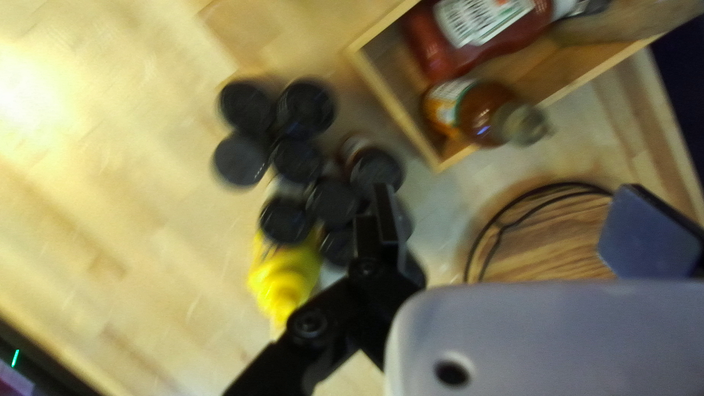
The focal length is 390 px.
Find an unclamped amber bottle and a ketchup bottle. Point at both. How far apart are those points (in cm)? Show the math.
Unclamped amber bottle: at (475, 110), depth ≈ 30.4 cm
Ketchup bottle: at (460, 32), depth ≈ 33.2 cm
Gap across the image ≈ 7.3 cm
Depth gap = 33.2 − 30.4 = 2.8 cm
Total distance = √(gap across the image² + depth gap²) = √(7.3² + 2.8²) = 7.8 cm
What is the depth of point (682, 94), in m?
0.544
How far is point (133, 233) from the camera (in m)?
0.419
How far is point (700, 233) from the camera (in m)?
0.114
